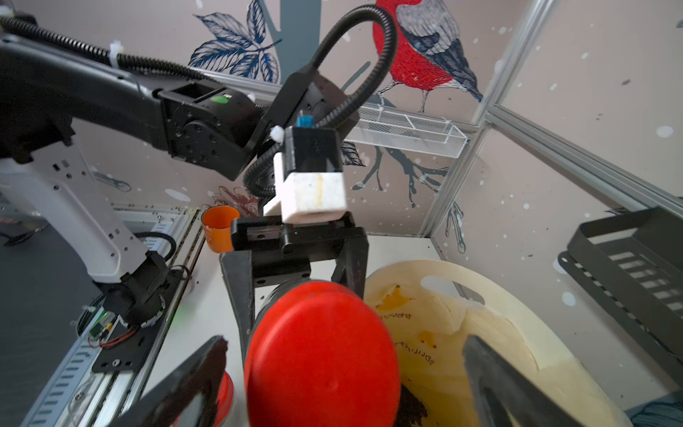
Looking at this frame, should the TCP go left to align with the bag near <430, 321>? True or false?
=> false
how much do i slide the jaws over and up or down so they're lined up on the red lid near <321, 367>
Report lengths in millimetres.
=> left by 9 mm / down by 6 mm
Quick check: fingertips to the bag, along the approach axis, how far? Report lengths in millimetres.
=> about 205 mm
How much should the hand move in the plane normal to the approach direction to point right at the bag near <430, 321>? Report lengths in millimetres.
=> right by 136 mm / down by 226 mm
